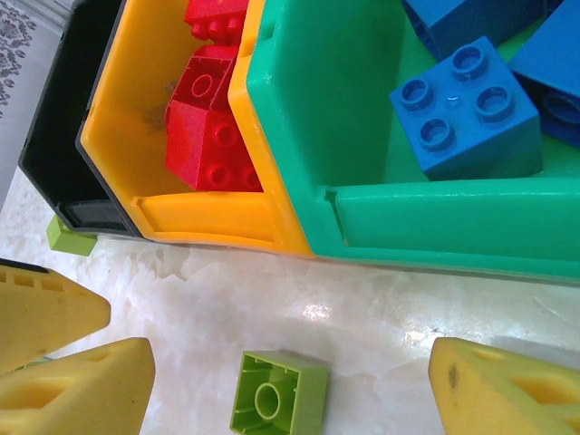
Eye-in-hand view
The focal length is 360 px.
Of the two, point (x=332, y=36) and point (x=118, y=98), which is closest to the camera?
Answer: point (x=332, y=36)
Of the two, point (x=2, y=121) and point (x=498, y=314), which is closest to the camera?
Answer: point (x=498, y=314)
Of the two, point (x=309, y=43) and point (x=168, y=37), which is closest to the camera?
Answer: point (x=309, y=43)
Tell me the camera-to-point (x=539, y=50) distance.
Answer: roughly 0.098 metres
